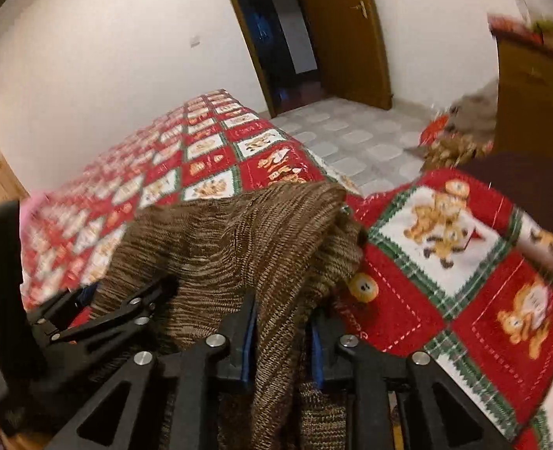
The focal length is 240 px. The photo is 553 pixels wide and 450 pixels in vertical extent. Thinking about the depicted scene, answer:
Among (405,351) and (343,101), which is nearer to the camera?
(405,351)

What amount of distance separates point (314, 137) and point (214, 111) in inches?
45.52

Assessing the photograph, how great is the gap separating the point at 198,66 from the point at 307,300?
7.450ft

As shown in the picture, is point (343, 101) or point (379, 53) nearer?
point (379, 53)

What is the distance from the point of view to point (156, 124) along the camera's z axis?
0.945 meters

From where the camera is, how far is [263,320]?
9.5 centimetres

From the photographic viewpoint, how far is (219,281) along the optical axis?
147mm

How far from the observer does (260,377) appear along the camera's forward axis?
0.082 metres

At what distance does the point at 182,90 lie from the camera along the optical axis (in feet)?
5.799

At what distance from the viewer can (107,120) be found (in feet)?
5.193

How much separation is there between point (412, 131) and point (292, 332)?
176.7 centimetres

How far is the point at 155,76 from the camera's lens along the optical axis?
159.7cm

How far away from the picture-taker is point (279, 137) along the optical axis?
372mm

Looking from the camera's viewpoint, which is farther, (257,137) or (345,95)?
(345,95)

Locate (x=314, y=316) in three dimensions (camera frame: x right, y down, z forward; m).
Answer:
(0.016, 0.039, 0.097)

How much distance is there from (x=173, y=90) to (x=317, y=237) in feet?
7.296

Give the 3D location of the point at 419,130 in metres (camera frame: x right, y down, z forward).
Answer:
(1.015, -0.683, 1.395)

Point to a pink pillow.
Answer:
[32, 205]
